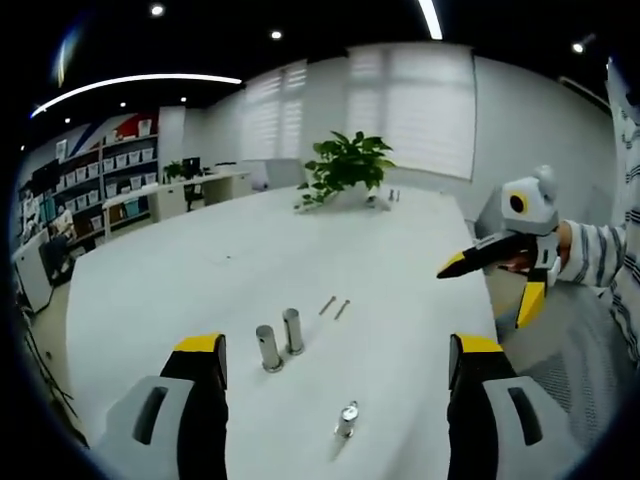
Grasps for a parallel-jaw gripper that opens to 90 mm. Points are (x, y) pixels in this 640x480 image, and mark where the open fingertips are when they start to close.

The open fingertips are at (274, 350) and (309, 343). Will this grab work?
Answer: No

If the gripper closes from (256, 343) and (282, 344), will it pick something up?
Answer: Yes

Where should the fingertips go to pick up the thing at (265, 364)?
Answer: [[251, 351], [286, 345]]

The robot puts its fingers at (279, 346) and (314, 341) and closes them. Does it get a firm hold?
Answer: No

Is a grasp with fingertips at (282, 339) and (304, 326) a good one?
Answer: Yes

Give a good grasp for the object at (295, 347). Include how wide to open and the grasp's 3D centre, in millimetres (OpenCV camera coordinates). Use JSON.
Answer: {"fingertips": [[276, 332], [309, 330]], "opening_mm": 41, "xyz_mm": [-50, 105, 239]}

